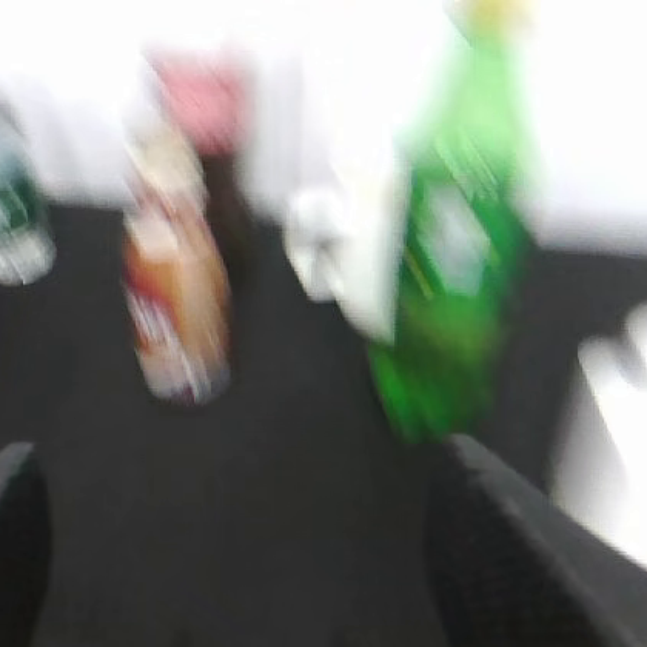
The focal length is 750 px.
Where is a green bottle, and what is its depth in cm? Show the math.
Position in the image: (462, 230)
Edge pixels: (407, 210), (525, 232)
Size in the image = sqrt((525 - 407)**2 + (232 - 210)**2) = 120 px
Actual size ~ 5.3 cm
Distance from the camera = focal length * actual size / size in the image = 750 * 5.3 / 120 = 33.1 cm
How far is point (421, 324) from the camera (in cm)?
35.9
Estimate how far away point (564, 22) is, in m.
0.480
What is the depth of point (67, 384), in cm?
44.7
